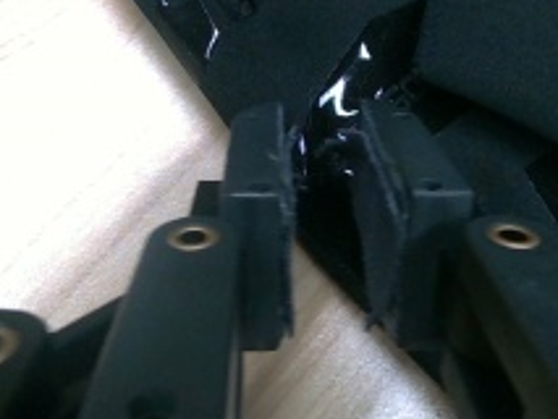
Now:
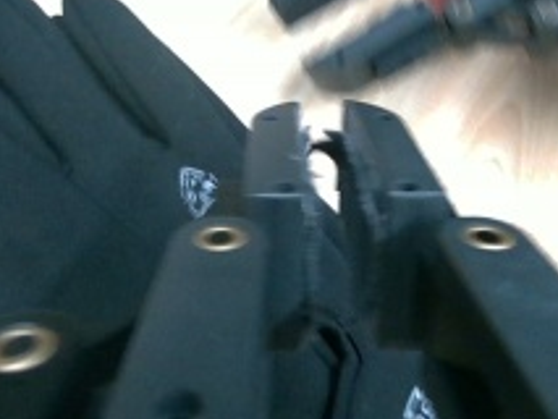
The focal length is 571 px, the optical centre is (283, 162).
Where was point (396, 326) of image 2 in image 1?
on the gripper
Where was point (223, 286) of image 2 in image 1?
on the gripper
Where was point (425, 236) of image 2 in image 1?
on the gripper
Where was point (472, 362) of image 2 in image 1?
on the gripper
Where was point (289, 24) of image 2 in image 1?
out of view
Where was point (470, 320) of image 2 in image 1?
on the gripper
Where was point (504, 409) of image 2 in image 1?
on the gripper
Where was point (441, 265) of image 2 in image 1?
on the gripper
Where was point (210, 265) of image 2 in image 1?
on the gripper
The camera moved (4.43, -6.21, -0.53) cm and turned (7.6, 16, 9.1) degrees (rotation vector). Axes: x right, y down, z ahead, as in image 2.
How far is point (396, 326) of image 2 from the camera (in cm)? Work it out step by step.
In image 1: it moves with the camera, so can't triangulate
Estimated depth ≈ 8.4 cm
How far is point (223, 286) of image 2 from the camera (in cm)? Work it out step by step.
In image 1: it moves with the camera, so can't triangulate
Estimated depth ≈ 6.6 cm
